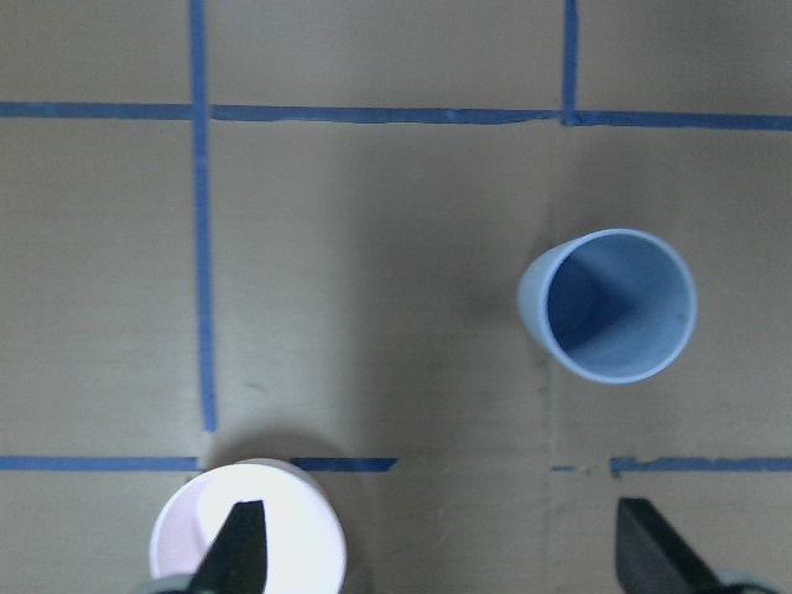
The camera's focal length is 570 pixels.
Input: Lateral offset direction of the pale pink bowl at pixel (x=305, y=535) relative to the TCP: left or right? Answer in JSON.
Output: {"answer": "left"}
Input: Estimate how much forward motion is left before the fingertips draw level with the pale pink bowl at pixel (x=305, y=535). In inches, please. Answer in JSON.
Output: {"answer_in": 9.1}
